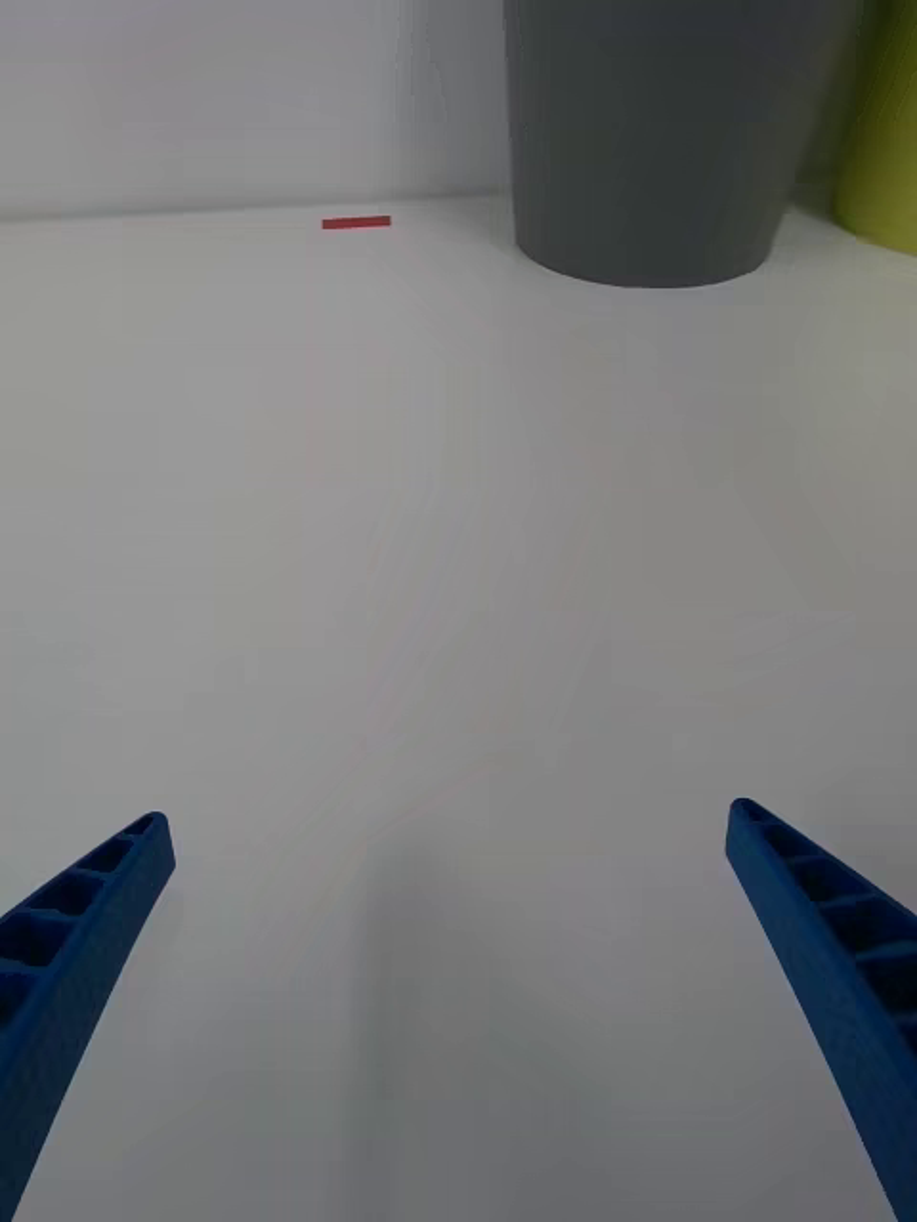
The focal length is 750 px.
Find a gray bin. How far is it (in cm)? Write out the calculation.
Location: (619, 142)
Endpoints: (512, 143), (805, 143)
Apparent size = 805 - 512 = 293 px
True size ≈ 15.2 cm
Distance = focal length × true size / apparent size = 750 × 15.2 / 293 = 38.9 cm
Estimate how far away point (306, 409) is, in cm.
32.8
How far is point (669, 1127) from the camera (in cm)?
14.4
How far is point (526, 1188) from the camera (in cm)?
13.8
